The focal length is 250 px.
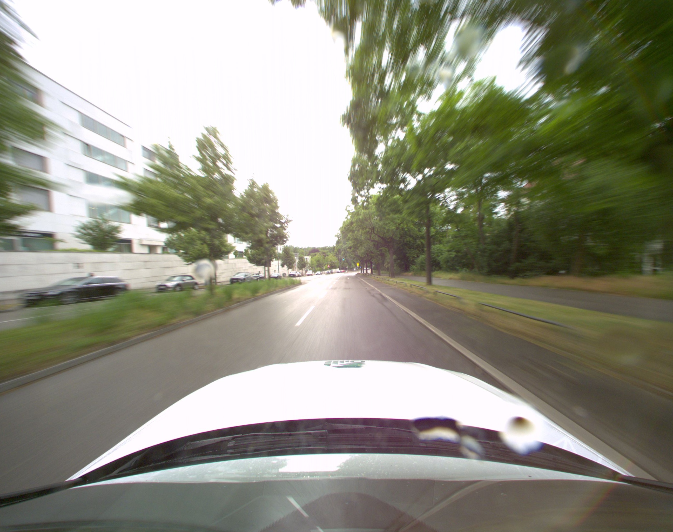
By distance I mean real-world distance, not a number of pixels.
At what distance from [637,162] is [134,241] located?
1623 inches

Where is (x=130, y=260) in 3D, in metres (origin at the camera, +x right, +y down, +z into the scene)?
(-21.10, -0.39, 25.22)

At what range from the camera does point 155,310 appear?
7.79 meters

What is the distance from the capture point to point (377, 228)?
2564cm

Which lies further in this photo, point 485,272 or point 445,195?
point 485,272

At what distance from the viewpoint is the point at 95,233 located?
23.0 metres

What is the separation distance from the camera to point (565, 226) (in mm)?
10926

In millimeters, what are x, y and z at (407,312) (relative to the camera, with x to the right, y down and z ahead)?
(2118, 1515, 8088)

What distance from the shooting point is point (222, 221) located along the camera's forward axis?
10.8m

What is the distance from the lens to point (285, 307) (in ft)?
32.3

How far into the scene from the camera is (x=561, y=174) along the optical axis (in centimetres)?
416

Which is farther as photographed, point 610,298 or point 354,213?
point 354,213

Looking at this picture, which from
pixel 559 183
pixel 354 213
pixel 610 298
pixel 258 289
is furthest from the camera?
pixel 354 213

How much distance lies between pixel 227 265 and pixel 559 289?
4595 centimetres

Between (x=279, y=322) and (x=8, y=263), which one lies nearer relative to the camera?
(x=279, y=322)

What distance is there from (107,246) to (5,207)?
51.1 ft

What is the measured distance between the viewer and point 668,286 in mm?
7272

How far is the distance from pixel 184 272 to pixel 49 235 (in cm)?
1264

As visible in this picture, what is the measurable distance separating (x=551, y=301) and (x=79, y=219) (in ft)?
123

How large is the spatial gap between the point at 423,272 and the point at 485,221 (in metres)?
10.7

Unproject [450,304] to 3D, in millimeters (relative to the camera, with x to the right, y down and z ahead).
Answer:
(3674, 1330, 8450)

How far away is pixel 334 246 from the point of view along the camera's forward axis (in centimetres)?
5455

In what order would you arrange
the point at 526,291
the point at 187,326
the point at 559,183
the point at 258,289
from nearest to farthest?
1. the point at 559,183
2. the point at 187,326
3. the point at 526,291
4. the point at 258,289
